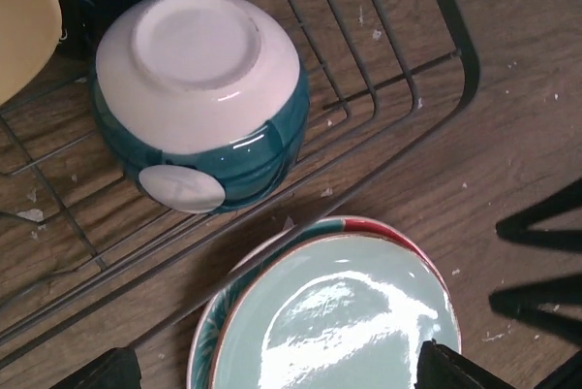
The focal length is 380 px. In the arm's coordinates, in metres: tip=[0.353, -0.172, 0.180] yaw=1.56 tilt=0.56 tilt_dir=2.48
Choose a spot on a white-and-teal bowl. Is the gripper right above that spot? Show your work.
White-and-teal bowl: at (217, 309)
Going straight down, the gripper lands at: (187, 283)
Gap right in the image ≈ 0.014 m
Gap up in the image ≈ -0.014 m
Image right, in the arm's axes = (cos(yaw), sin(yaw)) = (cos(1.56), sin(1.56)) = (0.011, 1.000)
Image up, in the arm's axes = (-sin(yaw), cos(yaw)) = (-1.000, 0.011)
Move = gap right × image right + gap up × image up = 0.014 × (0.011, 1.000) + (-0.014) × (-1.000, 0.011) = (0.014, 0.014) m
Goal = tip + move = (0.353, -0.172) + (0.014, 0.014) = (0.367, -0.158) m
Length of the move = √(0.014² + 0.014²) = 0.01980 m
Lined up (within 0.02 m)? 0.01980 < 0.02, so yes
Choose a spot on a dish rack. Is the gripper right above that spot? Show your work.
Dish rack: at (351, 119)
Going straight down, the gripper lands at: (187, 283)
Gap right in the image ≈ 0.126 m
Gap up in the image ≈ 0.121 m
Image right, in the arm's axes = (cos(yaw), sin(yaw)) = (cos(1.56), sin(1.56)) = (0.011, 1.000)
Image up, in the arm's axes = (-sin(yaw), cos(yaw)) = (-1.000, 0.011)
Move = gap right × image right + gap up × image up = 0.126 × (0.011, 1.000) + 0.121 × (-1.000, 0.011) = (-0.120, 0.127) m
Goal = tip + move = (0.353, -0.172) + (-0.120, 0.127) = (0.233, -0.045) m
Length of the move = √((-0.120)² + 0.127²) = 0.175 m
Lined up (within 0.02 m)? 0.175 ≥ 0.02, so no
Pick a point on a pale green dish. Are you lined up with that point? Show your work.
Pale green dish: at (314, 377)
Going straight down, the gripper lands at: (187, 283)
Gap right in the image ≈ 0.087 m
Gap up in the image ≈ -0.070 m
Image right, in the arm's axes = (cos(yaw), sin(yaw)) = (cos(1.56), sin(1.56)) = (0.011, 1.000)
Image up, in the arm's axes = (-sin(yaw), cos(yaw)) = (-1.000, 0.011)
Move = gap right × image right + gap up × image up = 0.087 × (0.011, 1.000) + (-0.070) × (-1.000, 0.011) = (0.071, 0.086) m
Goal = tip + move = (0.353, -0.172) + (0.071, 0.086) = (0.424, -0.086) m
Length of the move = √(0.071² + 0.086²) = 0.112 m
Lined up (within 0.02 m)? 0.112 ≥ 0.02, so no
